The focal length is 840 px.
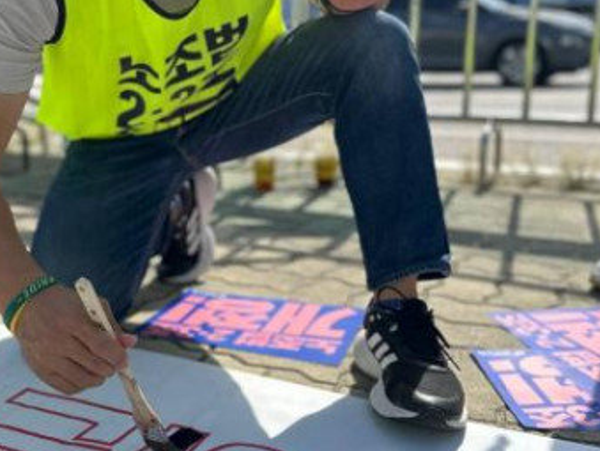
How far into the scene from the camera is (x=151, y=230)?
69.0 inches

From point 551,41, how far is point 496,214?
263 inches

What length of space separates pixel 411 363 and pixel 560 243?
4.35 ft

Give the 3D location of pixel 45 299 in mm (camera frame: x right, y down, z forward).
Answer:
(-339, 99, 1090)

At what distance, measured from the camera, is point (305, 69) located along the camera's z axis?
1.65 meters

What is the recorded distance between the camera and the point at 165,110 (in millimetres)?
1651

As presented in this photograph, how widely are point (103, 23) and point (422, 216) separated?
2.12 feet

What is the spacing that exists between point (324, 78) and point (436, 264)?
42 cm

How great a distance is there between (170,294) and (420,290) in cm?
63

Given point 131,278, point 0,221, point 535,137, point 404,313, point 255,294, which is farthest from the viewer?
point 535,137

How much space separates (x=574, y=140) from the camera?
4.87 m

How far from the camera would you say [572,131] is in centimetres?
519

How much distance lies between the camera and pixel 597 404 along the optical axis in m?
1.54

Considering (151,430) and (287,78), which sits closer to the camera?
(151,430)

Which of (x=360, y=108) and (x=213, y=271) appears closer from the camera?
(x=360, y=108)

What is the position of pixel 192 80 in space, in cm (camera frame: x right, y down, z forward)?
(-21, -28, 162)

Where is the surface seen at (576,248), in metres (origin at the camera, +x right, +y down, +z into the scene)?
(0.80, 0.07, 2.55)

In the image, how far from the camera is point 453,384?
4.62 ft

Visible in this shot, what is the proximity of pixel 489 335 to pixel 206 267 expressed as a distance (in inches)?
29.7

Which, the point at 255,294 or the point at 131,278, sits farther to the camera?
the point at 255,294

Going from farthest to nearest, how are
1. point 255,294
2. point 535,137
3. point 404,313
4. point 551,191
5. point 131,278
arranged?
point 535,137, point 551,191, point 255,294, point 131,278, point 404,313

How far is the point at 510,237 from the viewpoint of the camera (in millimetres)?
2645

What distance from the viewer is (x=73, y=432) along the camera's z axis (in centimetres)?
136
